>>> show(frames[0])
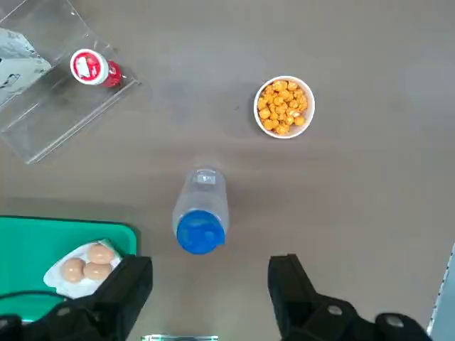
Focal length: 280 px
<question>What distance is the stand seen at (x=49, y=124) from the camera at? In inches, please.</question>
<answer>22.3 inches</answer>
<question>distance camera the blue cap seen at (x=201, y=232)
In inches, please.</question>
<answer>14.6 inches</answer>
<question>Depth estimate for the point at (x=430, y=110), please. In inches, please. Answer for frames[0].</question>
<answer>23.6 inches</answer>
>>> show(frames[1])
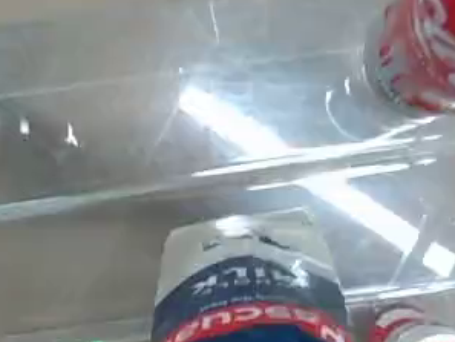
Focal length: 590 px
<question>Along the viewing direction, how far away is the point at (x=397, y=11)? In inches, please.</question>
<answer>7.6 inches</answer>
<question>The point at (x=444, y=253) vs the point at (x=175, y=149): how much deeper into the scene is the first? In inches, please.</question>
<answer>2.2 inches</answer>
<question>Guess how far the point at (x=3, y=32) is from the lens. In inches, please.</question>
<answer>10.1 inches</answer>
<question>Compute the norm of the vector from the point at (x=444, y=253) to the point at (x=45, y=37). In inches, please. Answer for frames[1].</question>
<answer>8.9 inches</answer>
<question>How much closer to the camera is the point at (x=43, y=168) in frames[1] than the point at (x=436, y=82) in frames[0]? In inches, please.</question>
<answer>12.9 inches</answer>
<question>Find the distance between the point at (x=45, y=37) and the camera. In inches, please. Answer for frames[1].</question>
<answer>10.1 inches</answer>
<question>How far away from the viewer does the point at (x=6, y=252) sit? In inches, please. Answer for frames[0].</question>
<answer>24.4 inches</answer>
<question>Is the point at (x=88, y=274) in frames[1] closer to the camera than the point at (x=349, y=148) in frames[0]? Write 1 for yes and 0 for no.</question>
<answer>1</answer>
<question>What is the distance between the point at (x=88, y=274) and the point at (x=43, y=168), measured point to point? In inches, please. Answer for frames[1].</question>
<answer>6.5 inches</answer>
